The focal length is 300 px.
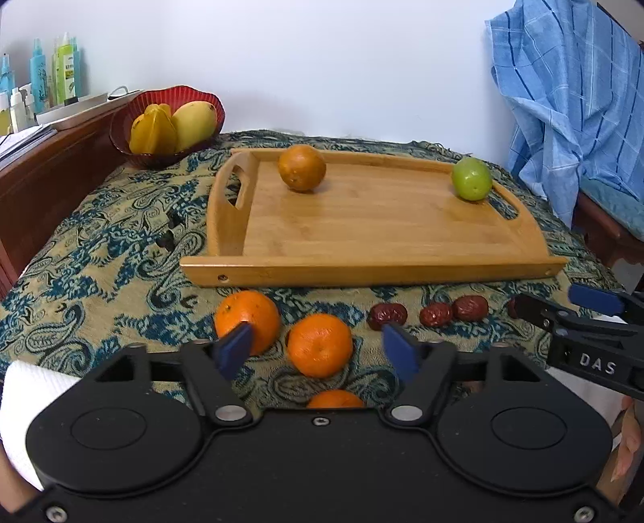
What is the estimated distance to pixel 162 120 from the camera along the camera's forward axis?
0.368 meters

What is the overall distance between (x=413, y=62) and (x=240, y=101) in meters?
0.425

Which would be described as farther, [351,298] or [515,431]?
[351,298]

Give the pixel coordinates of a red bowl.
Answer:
(159, 98)

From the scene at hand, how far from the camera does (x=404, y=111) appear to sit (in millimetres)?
669

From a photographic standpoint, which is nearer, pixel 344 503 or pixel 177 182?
pixel 344 503

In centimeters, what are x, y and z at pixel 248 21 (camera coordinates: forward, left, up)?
(51.2, 16.2, 52.4)

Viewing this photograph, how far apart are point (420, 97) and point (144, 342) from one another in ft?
2.459

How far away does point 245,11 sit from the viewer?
1.626 feet

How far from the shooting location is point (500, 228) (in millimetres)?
321

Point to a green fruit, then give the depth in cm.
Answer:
(471, 178), 34.2 cm

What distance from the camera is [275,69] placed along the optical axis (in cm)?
59.0

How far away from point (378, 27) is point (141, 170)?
1.933 feet

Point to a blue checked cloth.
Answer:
[572,101]

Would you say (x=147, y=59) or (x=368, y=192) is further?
(x=147, y=59)

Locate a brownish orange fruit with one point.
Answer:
[302,168]

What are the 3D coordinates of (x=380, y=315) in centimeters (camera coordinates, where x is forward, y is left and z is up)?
(20.1, -4.1, -4.2)

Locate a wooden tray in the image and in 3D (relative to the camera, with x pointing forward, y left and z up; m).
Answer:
(374, 241), at (0.273, -0.049, 0.012)

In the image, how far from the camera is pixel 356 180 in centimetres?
37.8

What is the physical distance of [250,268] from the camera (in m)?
0.208

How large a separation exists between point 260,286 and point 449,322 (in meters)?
0.145

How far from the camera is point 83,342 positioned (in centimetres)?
16.8
